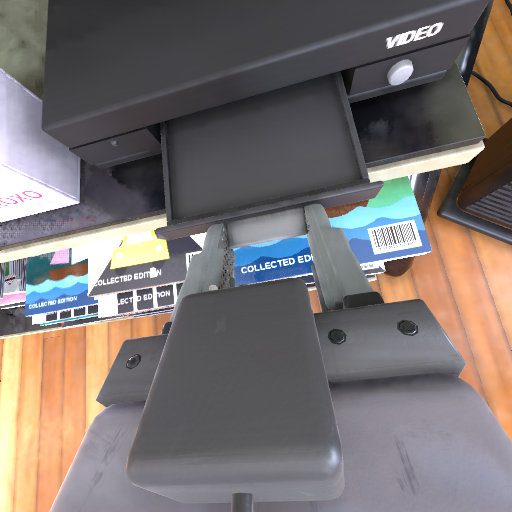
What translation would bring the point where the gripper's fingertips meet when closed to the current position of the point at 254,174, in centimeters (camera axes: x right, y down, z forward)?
(-0.8, -4.0, 0.6)

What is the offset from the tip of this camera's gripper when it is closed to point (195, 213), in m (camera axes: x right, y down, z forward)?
(-0.049, -0.014, 0.009)

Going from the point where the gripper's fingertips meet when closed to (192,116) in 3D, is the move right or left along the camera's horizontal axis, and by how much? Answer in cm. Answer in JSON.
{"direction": "left", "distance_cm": 5.5}

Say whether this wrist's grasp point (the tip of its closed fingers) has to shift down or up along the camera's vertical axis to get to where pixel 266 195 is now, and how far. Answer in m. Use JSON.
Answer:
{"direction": "up", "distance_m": 0.025}

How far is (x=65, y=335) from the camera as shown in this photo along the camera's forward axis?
22.95 inches

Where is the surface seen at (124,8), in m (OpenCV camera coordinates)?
(-0.090, -0.170, 0.167)

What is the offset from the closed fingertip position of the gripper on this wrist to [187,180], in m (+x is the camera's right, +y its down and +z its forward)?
(-0.056, -0.039, 0.015)

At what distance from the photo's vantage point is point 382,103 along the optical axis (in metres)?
0.18

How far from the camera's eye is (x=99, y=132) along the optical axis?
0.17 metres

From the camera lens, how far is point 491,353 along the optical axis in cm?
42.1

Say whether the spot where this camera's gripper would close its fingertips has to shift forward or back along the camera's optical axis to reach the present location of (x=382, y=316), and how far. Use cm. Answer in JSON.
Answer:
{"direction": "back", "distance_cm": 9.1}

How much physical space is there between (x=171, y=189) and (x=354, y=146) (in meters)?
0.12

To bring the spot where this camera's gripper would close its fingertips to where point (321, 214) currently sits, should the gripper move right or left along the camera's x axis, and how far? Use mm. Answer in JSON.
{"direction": "right", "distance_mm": 28}

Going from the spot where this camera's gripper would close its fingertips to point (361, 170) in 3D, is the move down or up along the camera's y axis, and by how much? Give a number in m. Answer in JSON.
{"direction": "up", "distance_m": 0.037}

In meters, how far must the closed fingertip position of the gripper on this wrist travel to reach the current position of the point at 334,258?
0.06

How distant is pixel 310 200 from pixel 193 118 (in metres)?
0.11

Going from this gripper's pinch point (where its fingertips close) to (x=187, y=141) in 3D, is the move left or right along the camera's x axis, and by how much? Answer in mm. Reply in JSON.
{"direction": "left", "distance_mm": 58}

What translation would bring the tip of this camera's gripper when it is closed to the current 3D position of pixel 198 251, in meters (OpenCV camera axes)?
(-0.070, 0.010, 0.107)

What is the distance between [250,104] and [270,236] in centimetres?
10.2

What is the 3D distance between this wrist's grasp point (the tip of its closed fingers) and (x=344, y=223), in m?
0.09
